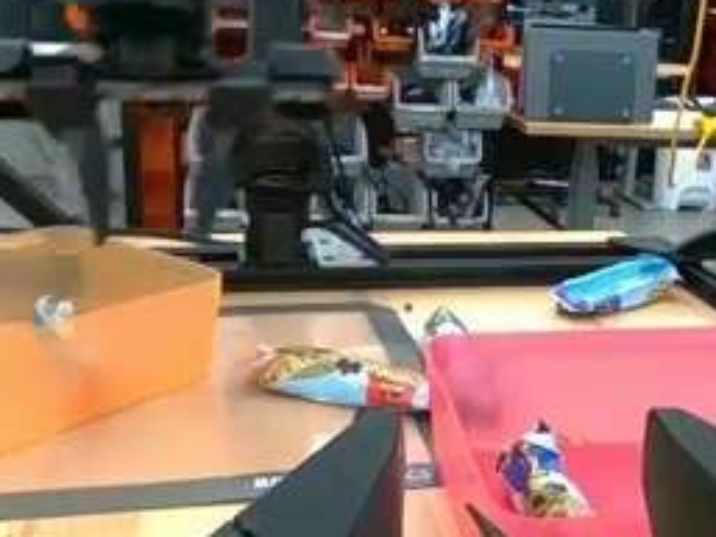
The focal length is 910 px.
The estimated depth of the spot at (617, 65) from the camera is 2.34m.
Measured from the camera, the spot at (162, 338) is 0.56m away.
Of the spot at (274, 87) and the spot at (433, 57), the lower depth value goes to the spot at (274, 87).
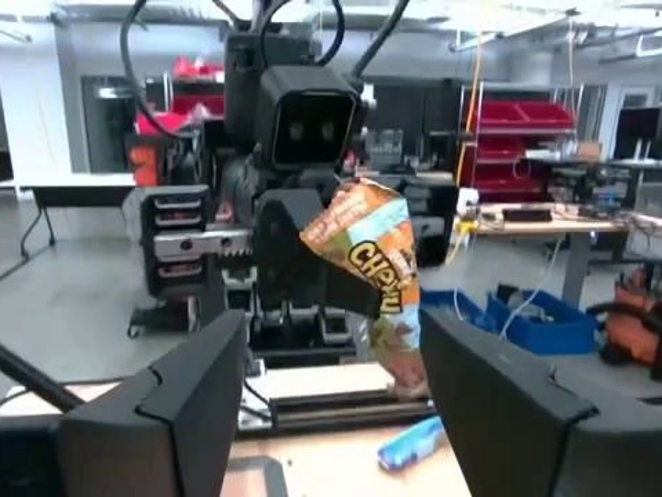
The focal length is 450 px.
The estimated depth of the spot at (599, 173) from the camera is 3.46m.
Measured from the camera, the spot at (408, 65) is 5.03m away.
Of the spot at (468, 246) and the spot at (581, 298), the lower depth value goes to the spot at (581, 298).
